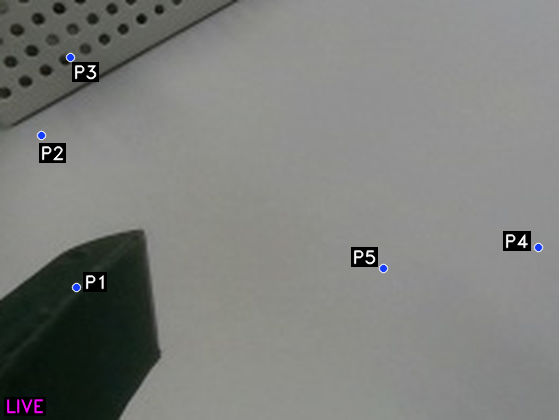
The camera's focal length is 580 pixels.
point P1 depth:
0.075 meters
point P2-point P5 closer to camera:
Point P5
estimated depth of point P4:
0.206 meters
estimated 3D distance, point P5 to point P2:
0.263 meters
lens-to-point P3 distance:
0.409 meters
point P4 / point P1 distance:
0.178 meters
